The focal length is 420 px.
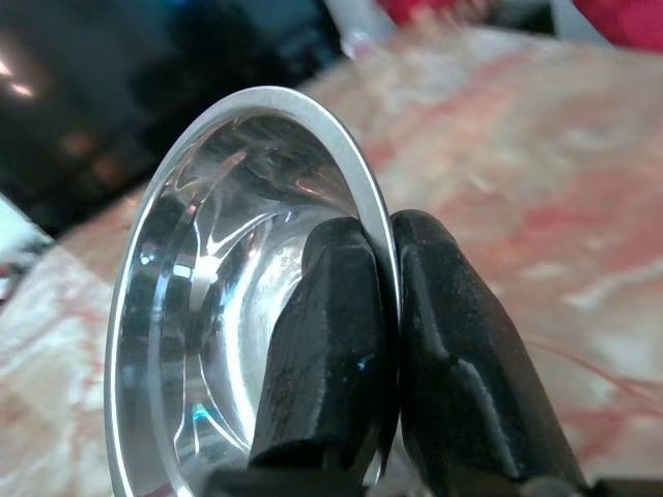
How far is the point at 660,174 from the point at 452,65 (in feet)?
1.199

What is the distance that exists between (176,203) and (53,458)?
317 mm

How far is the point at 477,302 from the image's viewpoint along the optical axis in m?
0.062

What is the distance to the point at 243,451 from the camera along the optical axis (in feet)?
0.483

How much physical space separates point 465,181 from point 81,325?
0.489 meters

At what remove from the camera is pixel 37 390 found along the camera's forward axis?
46.0 centimetres

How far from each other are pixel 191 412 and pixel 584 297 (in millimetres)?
198

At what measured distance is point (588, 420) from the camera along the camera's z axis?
0.175 m

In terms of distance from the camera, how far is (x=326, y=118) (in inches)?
3.68

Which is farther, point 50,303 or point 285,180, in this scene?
point 50,303

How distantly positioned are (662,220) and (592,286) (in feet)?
0.188

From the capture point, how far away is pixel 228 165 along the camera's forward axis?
0.151m

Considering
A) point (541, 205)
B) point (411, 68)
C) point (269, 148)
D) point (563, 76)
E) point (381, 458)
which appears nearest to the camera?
point (381, 458)

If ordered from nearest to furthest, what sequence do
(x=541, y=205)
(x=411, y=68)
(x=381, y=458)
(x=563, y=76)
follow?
1. (x=381, y=458)
2. (x=541, y=205)
3. (x=563, y=76)
4. (x=411, y=68)

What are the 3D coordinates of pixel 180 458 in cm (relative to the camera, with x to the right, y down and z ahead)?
(-5.4, 7.6, 14.7)

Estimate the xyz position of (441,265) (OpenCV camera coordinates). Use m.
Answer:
(0.018, 0.004, 0.068)

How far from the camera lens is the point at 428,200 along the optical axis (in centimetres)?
35.2

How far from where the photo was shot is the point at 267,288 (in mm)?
159

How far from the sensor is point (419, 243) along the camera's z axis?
7.3 cm

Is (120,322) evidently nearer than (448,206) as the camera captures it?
Yes

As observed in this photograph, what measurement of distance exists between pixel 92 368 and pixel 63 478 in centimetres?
13.4

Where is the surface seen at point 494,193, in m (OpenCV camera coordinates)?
(0.123, -0.039, 0.317)

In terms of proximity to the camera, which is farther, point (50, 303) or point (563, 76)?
point (50, 303)
